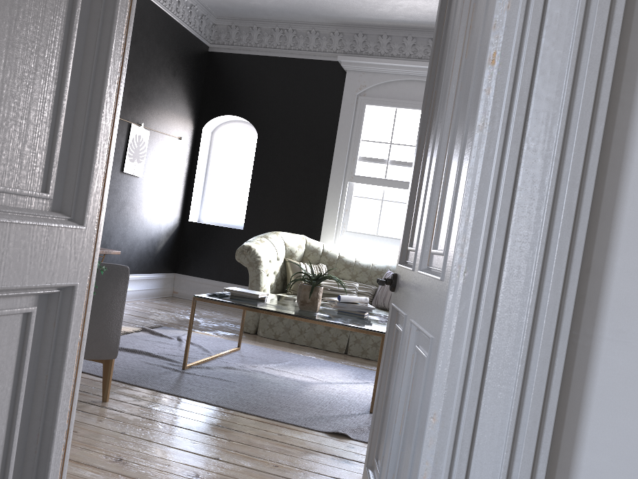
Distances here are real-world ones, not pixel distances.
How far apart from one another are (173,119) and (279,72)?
1562 millimetres

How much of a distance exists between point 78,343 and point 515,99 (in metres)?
1.44

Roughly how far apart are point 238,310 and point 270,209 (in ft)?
4.67

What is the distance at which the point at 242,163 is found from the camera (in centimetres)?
873

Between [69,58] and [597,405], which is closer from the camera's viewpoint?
[597,405]

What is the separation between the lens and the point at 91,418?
3.18 meters

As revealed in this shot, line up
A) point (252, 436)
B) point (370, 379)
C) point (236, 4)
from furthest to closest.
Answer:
point (236, 4)
point (370, 379)
point (252, 436)

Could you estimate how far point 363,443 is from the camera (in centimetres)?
348

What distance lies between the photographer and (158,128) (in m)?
7.59

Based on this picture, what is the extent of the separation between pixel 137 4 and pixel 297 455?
5.58m

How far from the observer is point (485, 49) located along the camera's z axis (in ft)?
5.25

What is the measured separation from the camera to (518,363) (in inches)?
32.2

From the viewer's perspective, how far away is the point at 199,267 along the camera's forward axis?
8469 mm

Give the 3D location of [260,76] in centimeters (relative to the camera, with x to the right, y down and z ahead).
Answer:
(-80, -222, 834)

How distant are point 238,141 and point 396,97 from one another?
2377 millimetres

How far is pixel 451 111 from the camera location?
6.61ft

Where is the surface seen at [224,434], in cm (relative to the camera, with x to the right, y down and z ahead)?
(-51, 105, 326)

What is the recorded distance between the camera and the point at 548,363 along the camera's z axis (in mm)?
792

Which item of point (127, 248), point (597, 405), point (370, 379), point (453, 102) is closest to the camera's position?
point (597, 405)

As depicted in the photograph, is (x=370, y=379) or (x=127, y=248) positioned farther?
(x=127, y=248)

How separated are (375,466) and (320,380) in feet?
7.89

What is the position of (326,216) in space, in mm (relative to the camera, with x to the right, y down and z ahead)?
(93, -297, 7892)
